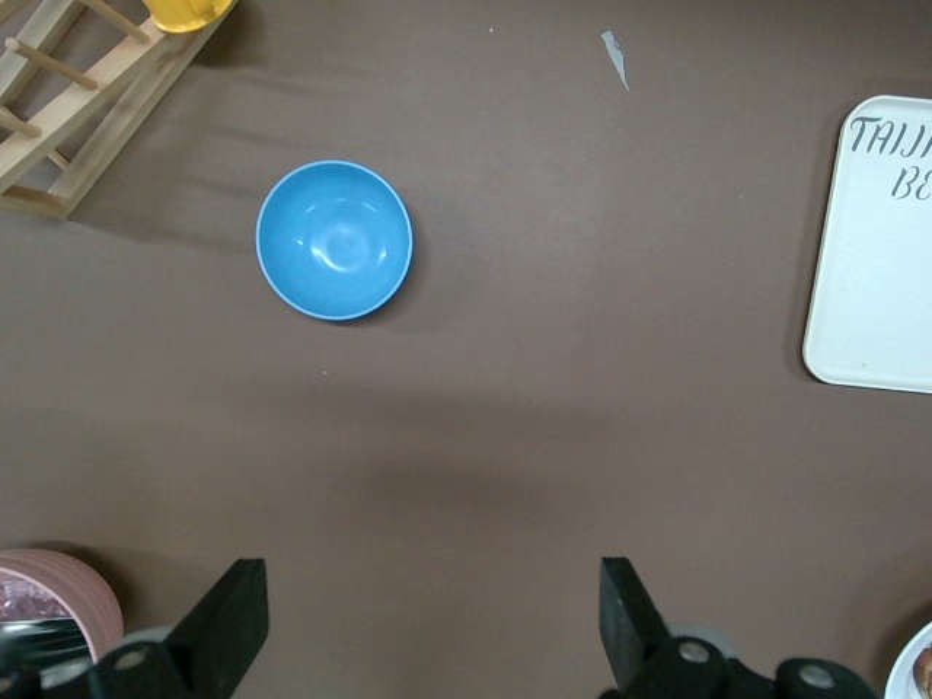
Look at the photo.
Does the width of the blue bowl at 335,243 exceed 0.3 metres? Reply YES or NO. NO.
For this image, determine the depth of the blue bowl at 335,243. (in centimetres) ~52.0 centimetres.
